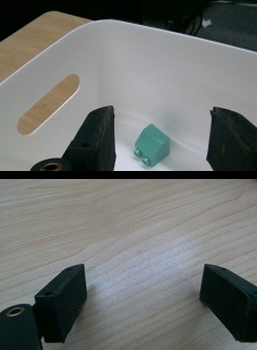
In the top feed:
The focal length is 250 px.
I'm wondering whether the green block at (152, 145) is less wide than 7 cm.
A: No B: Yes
B
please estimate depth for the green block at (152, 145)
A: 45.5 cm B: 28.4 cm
B
